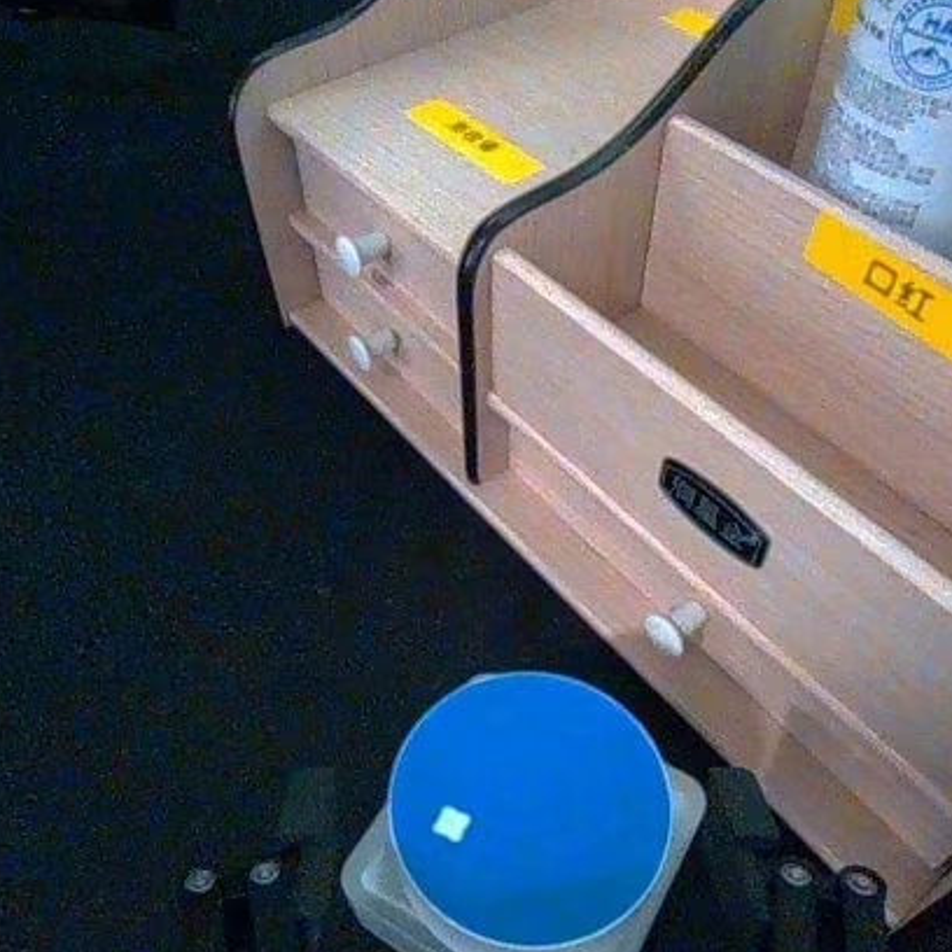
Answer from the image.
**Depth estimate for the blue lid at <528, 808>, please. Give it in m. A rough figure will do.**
0.17 meters

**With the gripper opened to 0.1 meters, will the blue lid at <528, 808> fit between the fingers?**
yes

